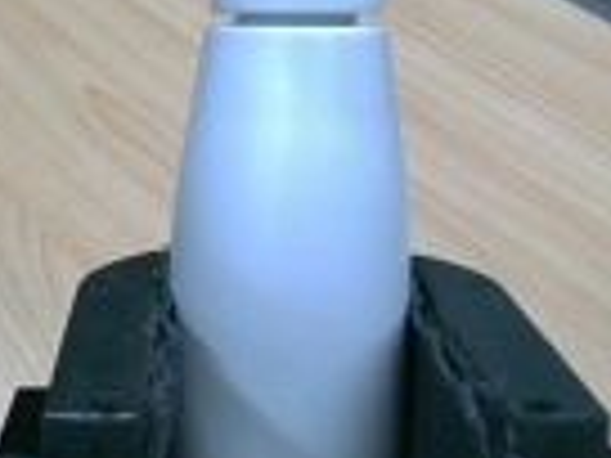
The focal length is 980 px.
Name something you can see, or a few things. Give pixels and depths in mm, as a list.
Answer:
- white tapered toothbrush (289, 410): 86 mm

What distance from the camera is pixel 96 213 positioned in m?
0.316

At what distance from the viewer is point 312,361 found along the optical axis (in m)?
0.085

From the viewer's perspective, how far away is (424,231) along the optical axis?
32.3cm

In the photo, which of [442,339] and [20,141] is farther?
[20,141]

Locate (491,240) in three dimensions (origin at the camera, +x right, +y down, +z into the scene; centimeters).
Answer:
(5.9, 0.4, 32.3)

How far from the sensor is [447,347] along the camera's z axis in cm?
8.7

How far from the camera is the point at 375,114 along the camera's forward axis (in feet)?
0.284

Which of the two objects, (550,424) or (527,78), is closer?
(550,424)

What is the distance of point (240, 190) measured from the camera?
0.084 m

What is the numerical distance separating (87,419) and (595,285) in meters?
0.266

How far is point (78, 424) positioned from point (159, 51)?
315 mm

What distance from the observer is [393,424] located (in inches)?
3.63

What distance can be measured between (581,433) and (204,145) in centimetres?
3.9

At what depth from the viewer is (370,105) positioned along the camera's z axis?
0.282 feet

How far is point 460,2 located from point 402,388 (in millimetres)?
338

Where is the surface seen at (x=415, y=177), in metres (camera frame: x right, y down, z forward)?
(0.037, -0.017, 0.341)

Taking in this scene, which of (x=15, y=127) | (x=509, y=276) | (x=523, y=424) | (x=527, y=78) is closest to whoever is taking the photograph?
(x=523, y=424)
